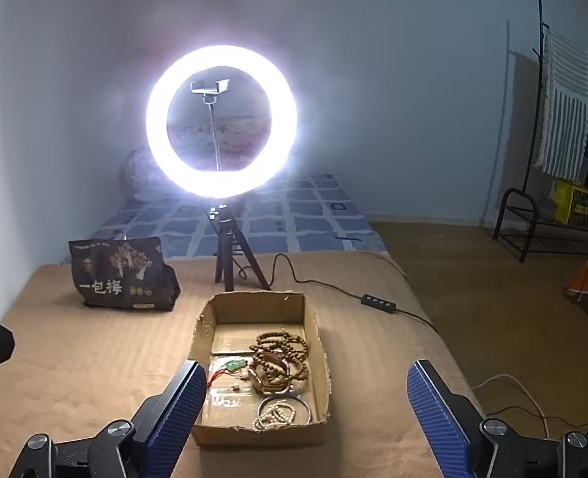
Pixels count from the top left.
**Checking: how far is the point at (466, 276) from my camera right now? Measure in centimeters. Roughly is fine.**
136

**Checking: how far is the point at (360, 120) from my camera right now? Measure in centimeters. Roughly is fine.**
171

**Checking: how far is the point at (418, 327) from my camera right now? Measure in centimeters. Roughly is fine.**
53

